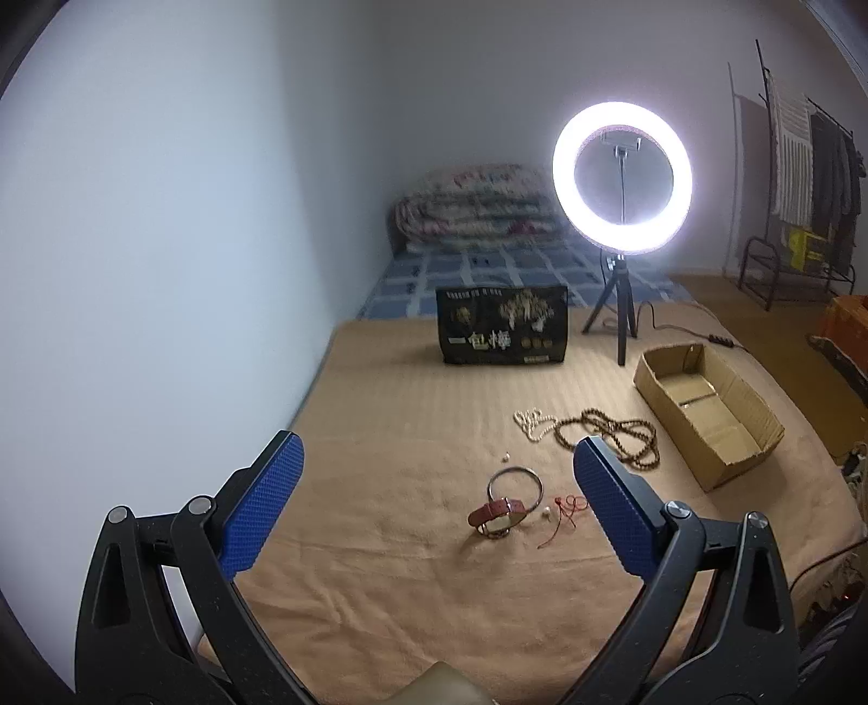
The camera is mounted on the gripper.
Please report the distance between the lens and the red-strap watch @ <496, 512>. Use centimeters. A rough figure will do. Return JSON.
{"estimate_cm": 31}

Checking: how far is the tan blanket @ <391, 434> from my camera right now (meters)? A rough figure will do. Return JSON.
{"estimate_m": 0.49}

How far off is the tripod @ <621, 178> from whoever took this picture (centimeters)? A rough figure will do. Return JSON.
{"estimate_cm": 45}

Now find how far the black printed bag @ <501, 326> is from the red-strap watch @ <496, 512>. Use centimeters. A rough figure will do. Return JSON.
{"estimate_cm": 35}

